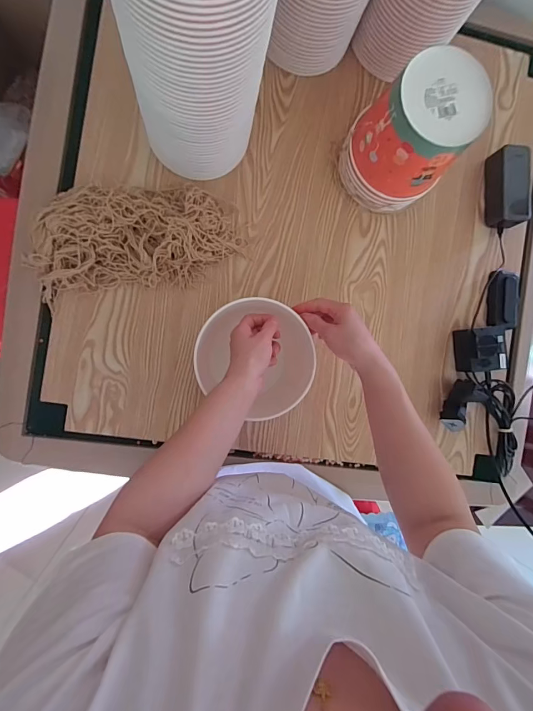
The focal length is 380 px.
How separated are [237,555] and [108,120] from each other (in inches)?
25.78

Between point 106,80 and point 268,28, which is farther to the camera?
point 106,80

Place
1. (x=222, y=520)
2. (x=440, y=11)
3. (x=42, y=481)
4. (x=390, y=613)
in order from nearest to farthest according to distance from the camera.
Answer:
(x=390, y=613), (x=222, y=520), (x=440, y=11), (x=42, y=481)

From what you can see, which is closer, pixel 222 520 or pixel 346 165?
pixel 222 520

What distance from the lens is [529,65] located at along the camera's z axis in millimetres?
714

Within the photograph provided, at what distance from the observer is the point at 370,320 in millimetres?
678

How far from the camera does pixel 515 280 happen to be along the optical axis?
0.687 meters

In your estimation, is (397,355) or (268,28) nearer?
(268,28)

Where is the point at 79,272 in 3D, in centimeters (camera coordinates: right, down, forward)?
(-27.9, -12.4, 56.9)

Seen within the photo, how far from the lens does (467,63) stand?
19.54 inches

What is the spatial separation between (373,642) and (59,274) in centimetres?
57.7

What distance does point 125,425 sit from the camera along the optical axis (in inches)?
24.26

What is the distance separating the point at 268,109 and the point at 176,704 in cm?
74.8

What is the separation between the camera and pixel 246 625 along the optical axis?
25.2cm

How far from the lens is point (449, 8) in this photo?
556mm

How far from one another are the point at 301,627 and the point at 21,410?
1.764ft

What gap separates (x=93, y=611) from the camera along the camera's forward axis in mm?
252

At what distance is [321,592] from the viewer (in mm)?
286

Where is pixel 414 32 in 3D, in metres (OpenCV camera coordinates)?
(0.233, -0.509, 0.599)

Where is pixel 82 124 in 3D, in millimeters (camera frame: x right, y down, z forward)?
(-291, -365, 603)

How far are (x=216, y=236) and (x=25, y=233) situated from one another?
0.972 feet

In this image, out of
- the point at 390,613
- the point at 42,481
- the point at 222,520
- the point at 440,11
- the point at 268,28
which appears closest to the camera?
the point at 390,613

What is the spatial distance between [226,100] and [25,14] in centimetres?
88.0
